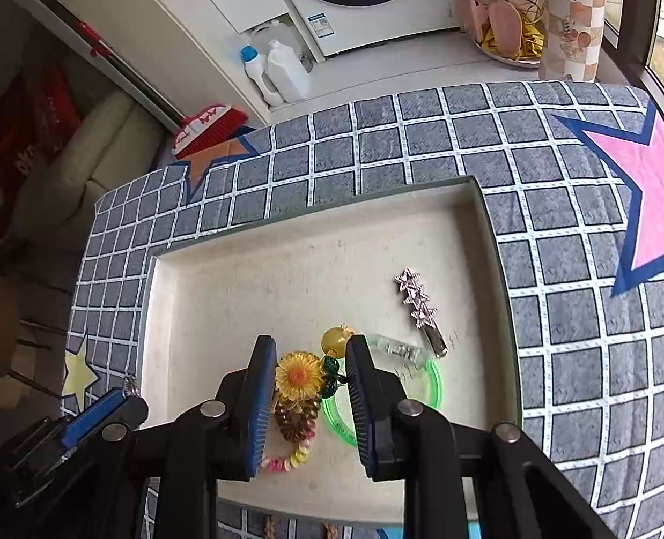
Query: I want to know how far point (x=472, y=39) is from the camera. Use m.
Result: It's roughly 0.943m from the lens.
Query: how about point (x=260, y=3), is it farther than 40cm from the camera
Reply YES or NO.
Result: YES
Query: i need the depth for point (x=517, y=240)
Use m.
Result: Looks like 0.203m.
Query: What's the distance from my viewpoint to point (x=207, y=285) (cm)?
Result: Point (x=207, y=285) sits about 28.9cm away.
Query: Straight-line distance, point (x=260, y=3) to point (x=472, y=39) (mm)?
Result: Straight line: 810mm.
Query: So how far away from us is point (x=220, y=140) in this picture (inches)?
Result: About 42.9in.
